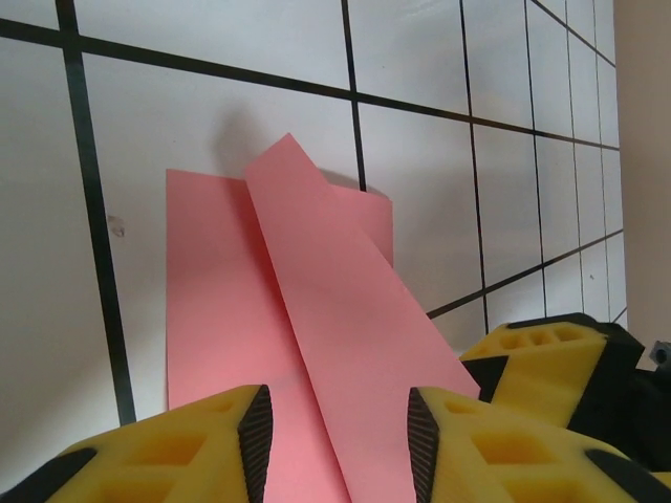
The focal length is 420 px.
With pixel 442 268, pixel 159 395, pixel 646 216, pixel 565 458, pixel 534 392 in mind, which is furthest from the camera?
pixel 646 216

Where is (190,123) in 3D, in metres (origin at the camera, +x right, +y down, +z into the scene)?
(-0.041, -0.037, 0.118)

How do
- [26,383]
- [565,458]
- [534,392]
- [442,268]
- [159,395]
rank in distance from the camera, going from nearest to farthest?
[565,458], [26,383], [159,395], [534,392], [442,268]

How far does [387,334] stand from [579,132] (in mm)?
367

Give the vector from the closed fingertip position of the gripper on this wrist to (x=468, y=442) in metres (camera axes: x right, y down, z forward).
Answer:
(0.020, -0.004, -0.028)

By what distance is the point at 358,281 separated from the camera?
12.5cm

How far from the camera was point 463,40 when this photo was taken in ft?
0.762

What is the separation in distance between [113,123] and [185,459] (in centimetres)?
8.1

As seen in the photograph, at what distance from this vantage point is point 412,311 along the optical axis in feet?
0.403

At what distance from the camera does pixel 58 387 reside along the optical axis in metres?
0.094

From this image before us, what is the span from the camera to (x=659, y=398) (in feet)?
0.530

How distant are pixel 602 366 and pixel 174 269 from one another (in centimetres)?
16.2

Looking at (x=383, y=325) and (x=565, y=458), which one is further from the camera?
(x=383, y=325)

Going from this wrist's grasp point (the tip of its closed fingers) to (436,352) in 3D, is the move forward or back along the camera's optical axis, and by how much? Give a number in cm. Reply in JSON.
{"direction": "forward", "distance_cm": 2.9}

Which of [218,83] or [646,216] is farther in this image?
[646,216]

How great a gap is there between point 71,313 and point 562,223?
14.21 inches

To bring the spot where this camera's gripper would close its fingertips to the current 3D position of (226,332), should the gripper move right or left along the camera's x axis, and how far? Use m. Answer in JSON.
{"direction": "left", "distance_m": 0.034}

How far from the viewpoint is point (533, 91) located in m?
0.306

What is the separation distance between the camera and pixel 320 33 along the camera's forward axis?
6.06 inches

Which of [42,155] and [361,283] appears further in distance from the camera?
[361,283]

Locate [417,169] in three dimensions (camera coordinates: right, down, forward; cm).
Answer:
(4.0, -4.0, 19.8)

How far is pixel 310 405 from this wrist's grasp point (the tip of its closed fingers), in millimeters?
59

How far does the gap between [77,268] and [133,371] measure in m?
0.030

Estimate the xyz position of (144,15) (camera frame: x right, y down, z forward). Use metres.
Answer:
(-0.050, -0.063, 0.109)

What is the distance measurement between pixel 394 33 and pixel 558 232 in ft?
0.770

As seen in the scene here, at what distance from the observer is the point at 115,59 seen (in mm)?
104

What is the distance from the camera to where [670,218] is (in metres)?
0.529
